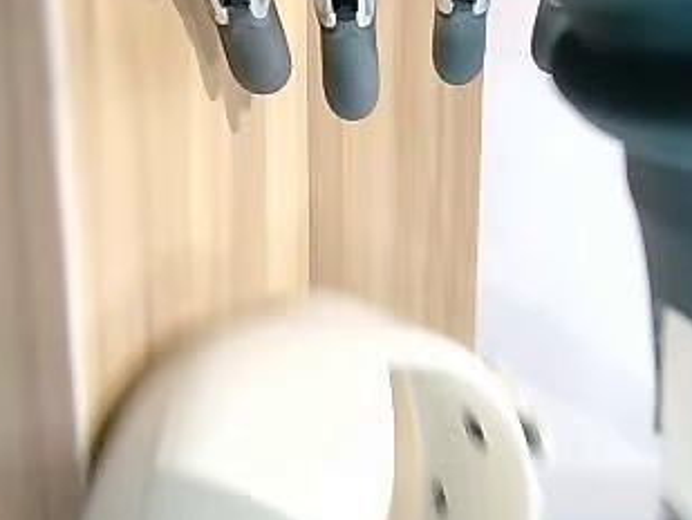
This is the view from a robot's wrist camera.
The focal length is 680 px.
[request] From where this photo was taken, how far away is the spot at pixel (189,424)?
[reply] 3.2 inches
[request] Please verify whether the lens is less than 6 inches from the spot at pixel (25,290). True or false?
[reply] True
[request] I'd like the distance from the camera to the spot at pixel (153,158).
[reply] 3.6 inches
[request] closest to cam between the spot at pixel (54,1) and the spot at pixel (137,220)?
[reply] The spot at pixel (54,1)
